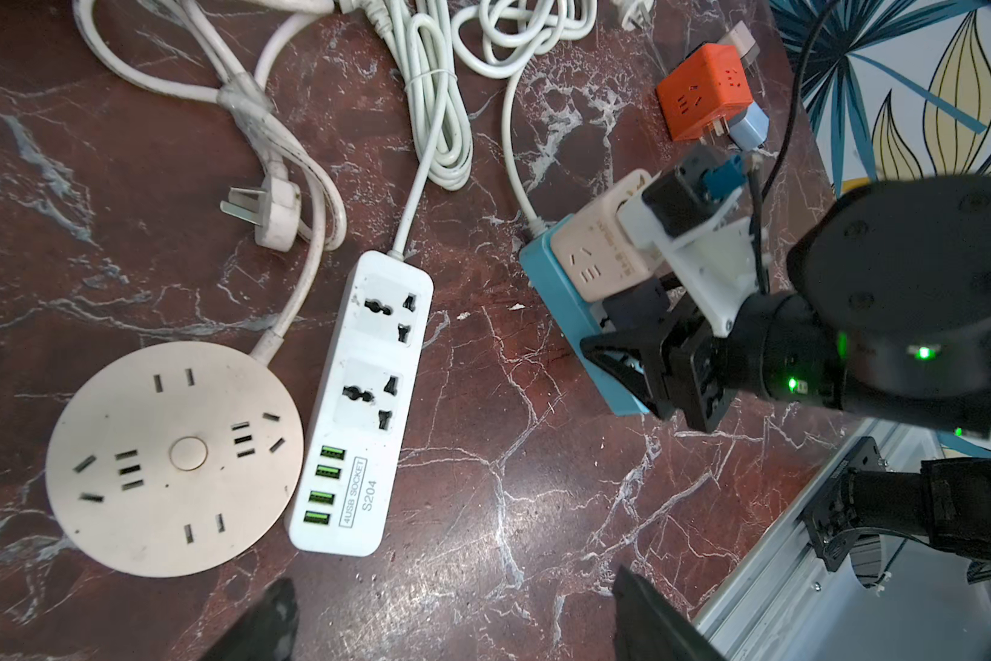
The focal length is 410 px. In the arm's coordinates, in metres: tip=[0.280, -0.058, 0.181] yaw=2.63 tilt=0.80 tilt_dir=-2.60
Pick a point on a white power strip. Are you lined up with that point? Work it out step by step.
White power strip: pixel (335, 518)
Going straight down, the gripper lands at: (340, 516)
Gap right in the picture ≈ -0.003 m
Gap up in the picture ≈ -0.001 m
Picture right, in the arm's axes = (cos(yaw), sin(yaw)) = (cos(2.63), sin(2.63)) = (-0.872, 0.490)
Picture up, in the arm's axes = (-sin(yaw), cos(yaw)) = (-0.490, -0.872)
Move = gap right · picture right + gap up · picture up = -0.003 · (-0.872, 0.490) + (-0.001) · (-0.490, -0.872) = (0.003, -0.001) m
New position = tip + move = (0.280, -0.058) + (0.003, -0.001) = (0.283, -0.059) m
Length of the move = √(0.003² + (-0.001)²) = 0.003 m
Lined up (within 0.02 m)? 0.003 < 0.02, so yes
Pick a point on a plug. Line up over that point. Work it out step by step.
Plug: pixel (267, 205)
Going straight down, the gripper lands at: (340, 516)
Gap right in the picture ≈ -0.048 m
Gap up in the picture ≈ 0.151 m
Picture right, in the arm's axes = (cos(yaw), sin(yaw)) = (cos(2.63), sin(2.63)) = (-0.872, 0.490)
Picture up, in the arm's axes = (-sin(yaw), cos(yaw)) = (-0.490, -0.872)
Move = gap right · picture right + gap up · picture up = -0.048 · (-0.872, 0.490) + 0.151 · (-0.490, -0.872) = (-0.032, -0.155) m
New position = tip + move = (0.280, -0.058) + (-0.032, -0.155) = (0.248, -0.213) m
Length of the move = √((-0.032)² + (-0.155)²) = 0.158 m
Lined up to begin with (within 0.02 m)? 0.158 ≥ 0.02, so no
